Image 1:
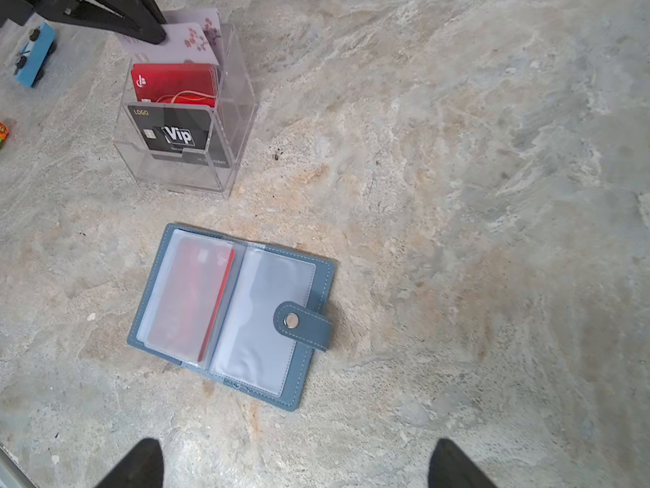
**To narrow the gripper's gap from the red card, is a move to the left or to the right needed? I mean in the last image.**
left

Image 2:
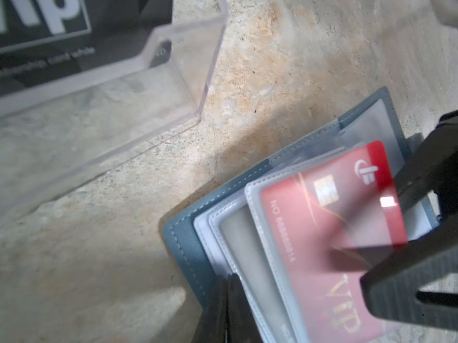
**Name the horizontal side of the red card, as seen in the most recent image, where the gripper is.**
left

